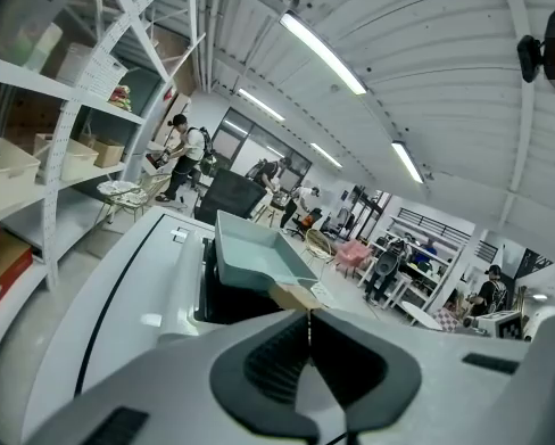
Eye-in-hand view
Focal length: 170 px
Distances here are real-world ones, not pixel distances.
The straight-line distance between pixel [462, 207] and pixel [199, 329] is 467cm.
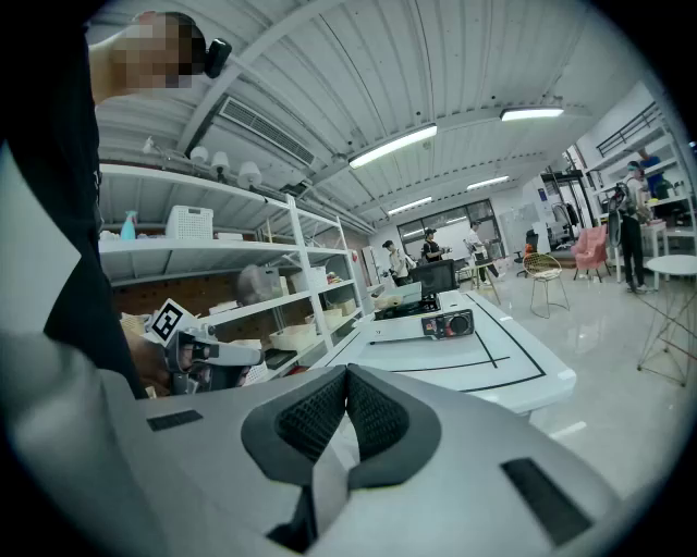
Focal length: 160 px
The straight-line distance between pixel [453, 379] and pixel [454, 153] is 406cm.
